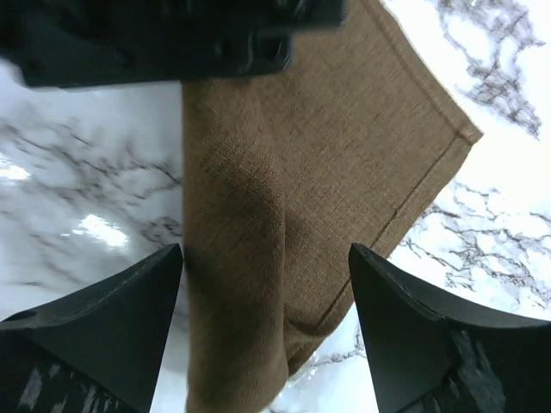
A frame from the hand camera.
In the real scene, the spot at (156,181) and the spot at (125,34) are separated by 0.103 meters, point to point.
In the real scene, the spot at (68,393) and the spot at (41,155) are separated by 0.116 meters, point to point.
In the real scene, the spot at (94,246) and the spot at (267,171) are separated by 0.089 meters, point to point.
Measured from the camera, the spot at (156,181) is 0.160 meters away.
